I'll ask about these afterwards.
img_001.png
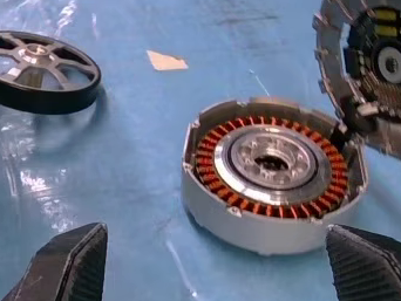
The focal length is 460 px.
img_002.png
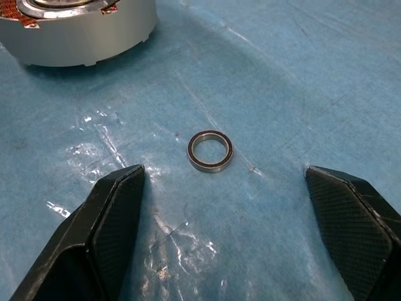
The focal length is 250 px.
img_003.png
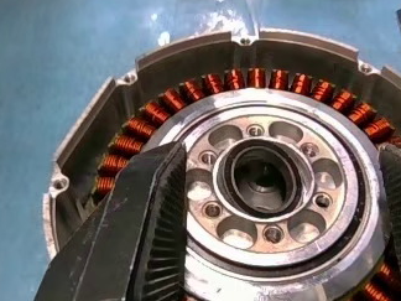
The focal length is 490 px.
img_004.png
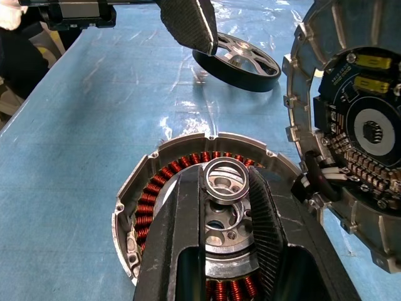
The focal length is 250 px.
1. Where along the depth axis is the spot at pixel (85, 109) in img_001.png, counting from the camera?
From the lens, the spot at pixel (85, 109) in img_001.png is about 29.4 cm away.
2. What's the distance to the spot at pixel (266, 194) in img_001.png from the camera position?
The spot at pixel (266, 194) in img_001.png appears at a camera distance of 21.7 cm.
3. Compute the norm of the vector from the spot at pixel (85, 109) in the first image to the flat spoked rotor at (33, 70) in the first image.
A string stretched from the spot at pixel (85, 109) in the first image to the flat spoked rotor at (33, 70) in the first image would measure 3.9 cm.
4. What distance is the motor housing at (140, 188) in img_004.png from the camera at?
The camera sees the motor housing at (140, 188) in img_004.png at a depth of 12.3 cm.
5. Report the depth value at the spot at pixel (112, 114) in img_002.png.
The depth at the spot at pixel (112, 114) in img_002.png is 12.2 cm.
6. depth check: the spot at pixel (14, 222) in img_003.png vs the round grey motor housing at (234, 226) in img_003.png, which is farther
From the camera's viewpoint, the farther of the spot at pixel (14, 222) in img_003.png and the round grey motor housing at (234, 226) in img_003.png is the spot at pixel (14, 222) in img_003.png.
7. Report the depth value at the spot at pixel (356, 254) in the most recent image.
The range from the camera to the spot at pixel (356, 254) in the most recent image is 12.9 cm.
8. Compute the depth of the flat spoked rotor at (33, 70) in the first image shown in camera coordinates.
The depth of the flat spoked rotor at (33, 70) in the first image shown is 28.2 cm.
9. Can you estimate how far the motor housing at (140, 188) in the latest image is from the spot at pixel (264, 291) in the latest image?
A string stretched from the spot at pixel (264, 291) in the latest image to the motor housing at (140, 188) in the latest image would measure 7.1 cm.
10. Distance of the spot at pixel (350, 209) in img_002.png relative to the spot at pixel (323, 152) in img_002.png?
The estimated distance from the spot at pixel (350, 209) in img_002.png to the spot at pixel (323, 152) in img_002.png is 4.1 cm.
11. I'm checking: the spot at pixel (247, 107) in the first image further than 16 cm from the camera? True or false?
True.
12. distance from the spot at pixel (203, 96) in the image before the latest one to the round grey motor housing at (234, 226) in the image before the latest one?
In the real scene, the spot at pixel (203, 96) in the image before the latest one and the round grey motor housing at (234, 226) in the image before the latest one are separated by 3.6 cm, point to point.
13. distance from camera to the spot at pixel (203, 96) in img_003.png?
Along the camera's viewing axis, the spot at pixel (203, 96) in img_003.png is 12.1 cm out.
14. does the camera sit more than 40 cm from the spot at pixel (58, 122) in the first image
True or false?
False.
